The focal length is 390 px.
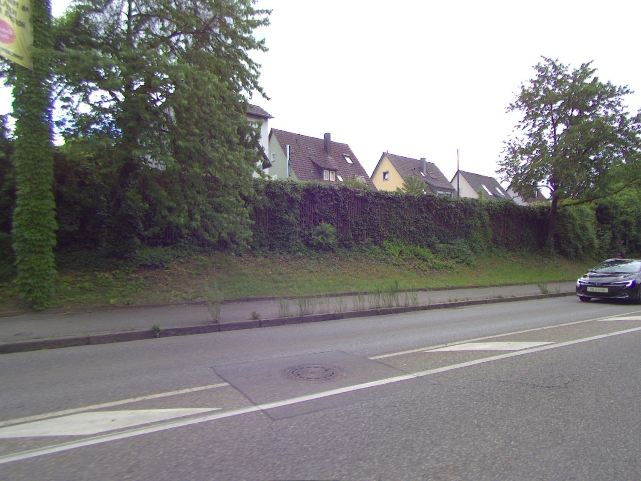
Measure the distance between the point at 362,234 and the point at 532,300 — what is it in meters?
7.86

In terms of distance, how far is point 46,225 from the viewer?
337 inches

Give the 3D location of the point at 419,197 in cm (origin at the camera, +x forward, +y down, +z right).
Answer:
(2085, -218, 515)

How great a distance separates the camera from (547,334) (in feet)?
23.4

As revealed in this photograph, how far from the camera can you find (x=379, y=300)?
10670 mm

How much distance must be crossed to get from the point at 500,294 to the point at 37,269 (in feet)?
43.8

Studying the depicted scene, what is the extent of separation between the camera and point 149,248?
12313mm

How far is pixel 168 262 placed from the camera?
1215 cm

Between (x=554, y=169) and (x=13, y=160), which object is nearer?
(x=13, y=160)

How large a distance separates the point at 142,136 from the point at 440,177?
2028 inches

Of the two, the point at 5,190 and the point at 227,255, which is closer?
the point at 5,190

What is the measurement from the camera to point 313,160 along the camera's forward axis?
40225mm

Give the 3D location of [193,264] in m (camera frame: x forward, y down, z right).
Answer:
(12.59, 0.74, -4.09)

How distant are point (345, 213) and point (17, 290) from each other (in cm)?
1250

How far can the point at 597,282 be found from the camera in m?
13.7

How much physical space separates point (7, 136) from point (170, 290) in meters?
5.70

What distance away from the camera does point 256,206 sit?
15.8m

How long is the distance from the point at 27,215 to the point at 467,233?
2059 centimetres

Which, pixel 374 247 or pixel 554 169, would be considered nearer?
pixel 374 247

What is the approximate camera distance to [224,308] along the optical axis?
9146mm

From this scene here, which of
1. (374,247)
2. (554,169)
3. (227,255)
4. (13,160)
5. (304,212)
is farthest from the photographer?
(554,169)

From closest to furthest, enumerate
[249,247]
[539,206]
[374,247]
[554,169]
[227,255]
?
[227,255] → [249,247] → [374,247] → [554,169] → [539,206]

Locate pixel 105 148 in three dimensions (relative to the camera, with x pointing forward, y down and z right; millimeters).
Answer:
(8804, -2008, -4855)
